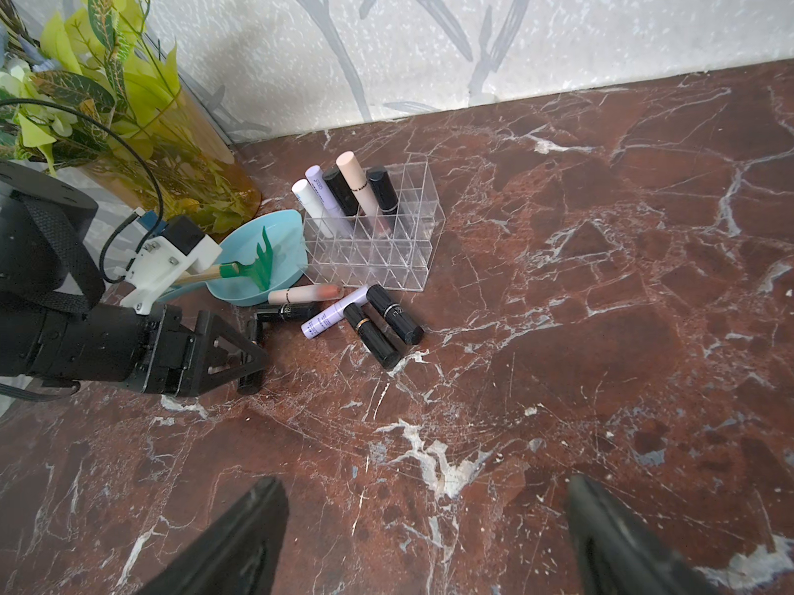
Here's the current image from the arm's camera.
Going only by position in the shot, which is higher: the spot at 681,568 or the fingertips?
the fingertips
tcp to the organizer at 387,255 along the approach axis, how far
29.0 cm
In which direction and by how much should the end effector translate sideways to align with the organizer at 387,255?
left: 4.4 cm
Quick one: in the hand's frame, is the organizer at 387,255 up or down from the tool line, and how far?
down: 3.7 cm
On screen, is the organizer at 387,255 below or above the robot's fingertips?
above
